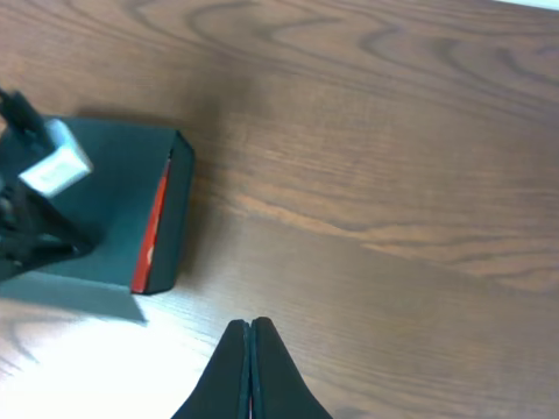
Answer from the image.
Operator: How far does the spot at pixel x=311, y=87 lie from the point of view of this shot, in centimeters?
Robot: ~49.3 centimeters
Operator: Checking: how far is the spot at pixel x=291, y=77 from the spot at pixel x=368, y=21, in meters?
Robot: ~0.126 meters
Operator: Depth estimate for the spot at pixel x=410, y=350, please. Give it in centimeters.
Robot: ~44.4 centimeters
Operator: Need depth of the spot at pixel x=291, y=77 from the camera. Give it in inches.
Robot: ~19.5 inches
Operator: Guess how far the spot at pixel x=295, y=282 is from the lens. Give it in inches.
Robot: ~18.0 inches
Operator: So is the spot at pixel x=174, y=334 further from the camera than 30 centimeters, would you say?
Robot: Yes
